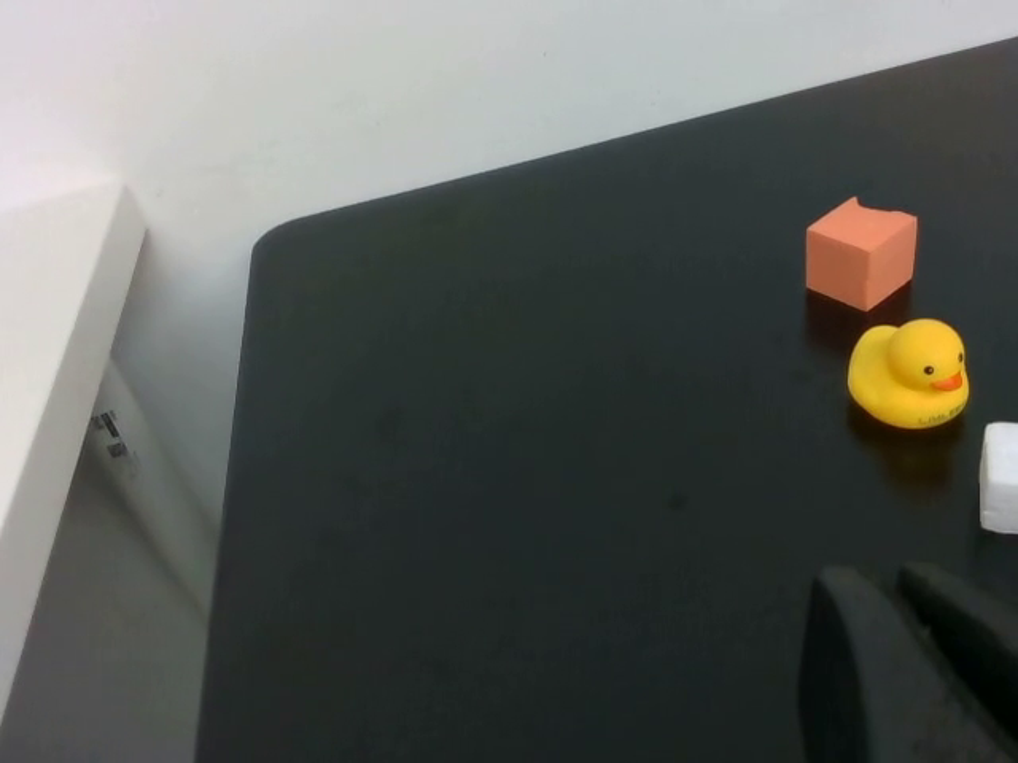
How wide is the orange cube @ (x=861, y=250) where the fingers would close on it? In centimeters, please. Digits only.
5.6

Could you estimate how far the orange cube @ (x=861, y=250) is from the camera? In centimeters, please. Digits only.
49.1

